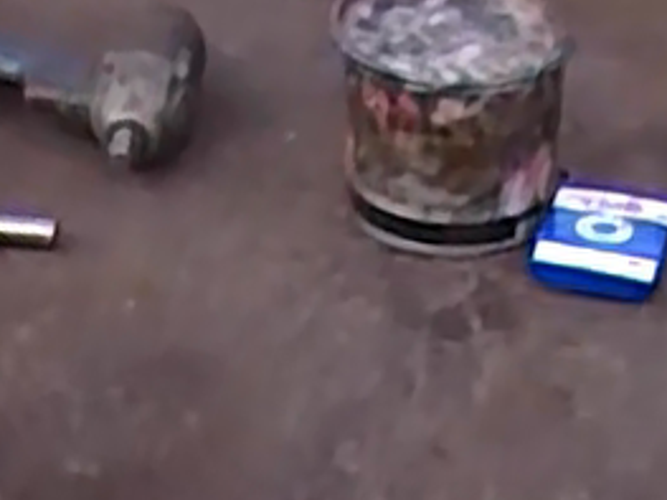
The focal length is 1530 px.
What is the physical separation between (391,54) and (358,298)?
13.1 centimetres

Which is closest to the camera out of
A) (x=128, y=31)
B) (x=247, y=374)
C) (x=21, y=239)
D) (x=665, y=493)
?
(x=665, y=493)

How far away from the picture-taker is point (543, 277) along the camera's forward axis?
30.60 inches

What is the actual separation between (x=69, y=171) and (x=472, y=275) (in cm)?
26.3

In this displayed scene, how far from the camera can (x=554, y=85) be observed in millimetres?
773

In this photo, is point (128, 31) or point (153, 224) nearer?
point (153, 224)

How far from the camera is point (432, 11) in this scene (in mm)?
820

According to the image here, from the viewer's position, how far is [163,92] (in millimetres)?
890

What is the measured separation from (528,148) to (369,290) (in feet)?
0.359

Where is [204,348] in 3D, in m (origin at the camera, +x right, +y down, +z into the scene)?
(-0.065, 0.050, 0.764)

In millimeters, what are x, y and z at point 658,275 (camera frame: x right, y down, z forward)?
(164, 13, 767)

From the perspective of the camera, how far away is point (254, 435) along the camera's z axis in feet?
2.302

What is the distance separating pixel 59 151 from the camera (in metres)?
0.925

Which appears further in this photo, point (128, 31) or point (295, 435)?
point (128, 31)

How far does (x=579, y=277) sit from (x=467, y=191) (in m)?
0.072

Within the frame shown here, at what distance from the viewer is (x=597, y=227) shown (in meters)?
0.782

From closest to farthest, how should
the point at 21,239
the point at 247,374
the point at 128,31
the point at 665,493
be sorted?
the point at 665,493
the point at 247,374
the point at 21,239
the point at 128,31

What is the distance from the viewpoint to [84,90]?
894 mm

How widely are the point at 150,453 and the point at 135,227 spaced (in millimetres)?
191

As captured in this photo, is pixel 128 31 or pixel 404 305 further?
pixel 128 31

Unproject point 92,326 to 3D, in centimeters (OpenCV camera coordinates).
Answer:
(-12.3, 3.9, 78.6)

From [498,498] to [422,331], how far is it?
0.381 feet

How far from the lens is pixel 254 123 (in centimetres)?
90.1
